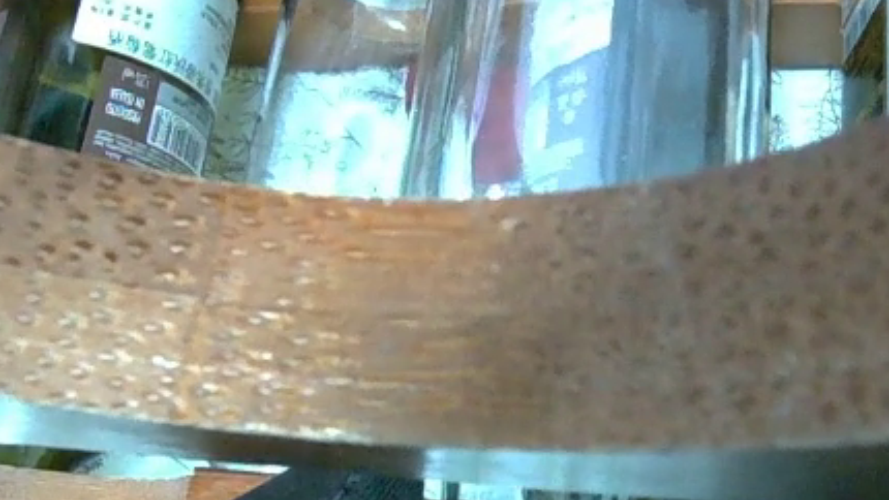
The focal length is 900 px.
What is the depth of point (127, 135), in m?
0.271
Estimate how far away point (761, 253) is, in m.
0.042
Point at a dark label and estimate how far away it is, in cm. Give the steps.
Location: (149, 127)
Opposite edges: (91, 102), (209, 132)
Size in the image = √((209 − 91)² + (132 − 102)²) = 122 px
Physical size ≈ 3.6 cm
Depth = focal length × physical size ÷ size in the image = 900 × 3.6 ÷ 122 = 26.6 cm
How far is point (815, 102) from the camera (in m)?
0.329
